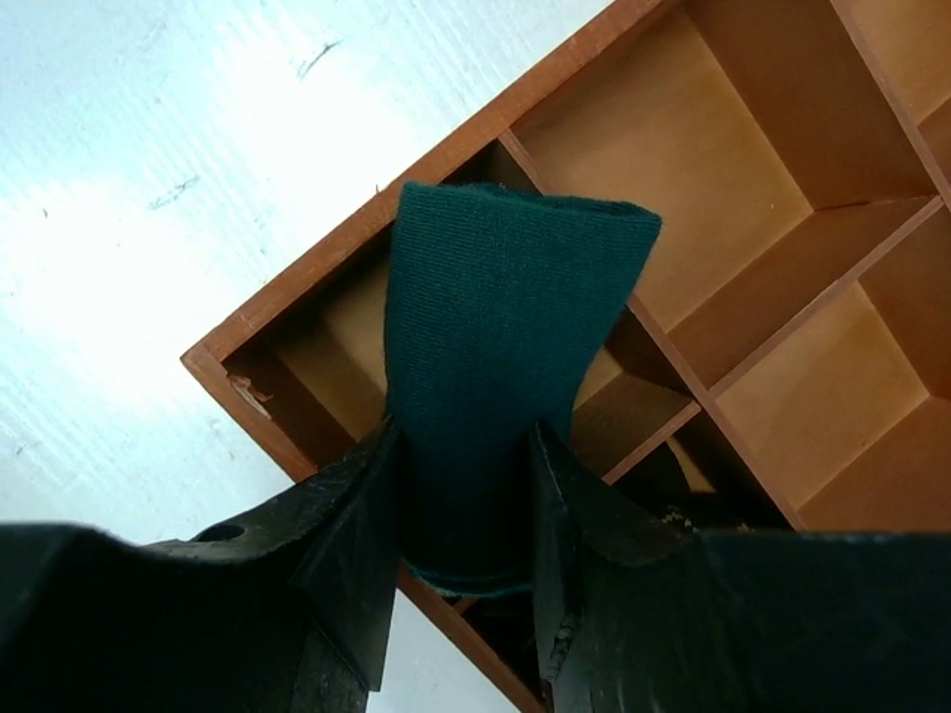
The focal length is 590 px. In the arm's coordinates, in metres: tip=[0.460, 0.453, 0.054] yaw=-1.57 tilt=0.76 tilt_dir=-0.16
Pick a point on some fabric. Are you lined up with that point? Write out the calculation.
Fabric: pixel (513, 282)
Going straight down, the gripper lands at: (466, 425)
Error right in the image: about 0.006 m
Error up in the image: about 0.037 m
Image right, in the arm's axes = (cos(yaw), sin(yaw)) = (cos(-1.57), sin(-1.57)) = (0.001, -1.000)
Image up, in the arm's axes = (-sin(yaw), cos(yaw)) = (1.000, 0.001)
Move = error right * image right + error up * image up = 0.006 * (0.001, -1.000) + 0.037 * (1.000, 0.001) = (0.037, -0.006) m
Goal = tip + move = (0.460, 0.453) + (0.037, -0.006) = (0.497, 0.447) m
Distance to move = sqrt(0.037^2 + (-0.006)^2) = 0.037 m
Lined up (within 0.02 m)? 0.037 >= 0.02, so no
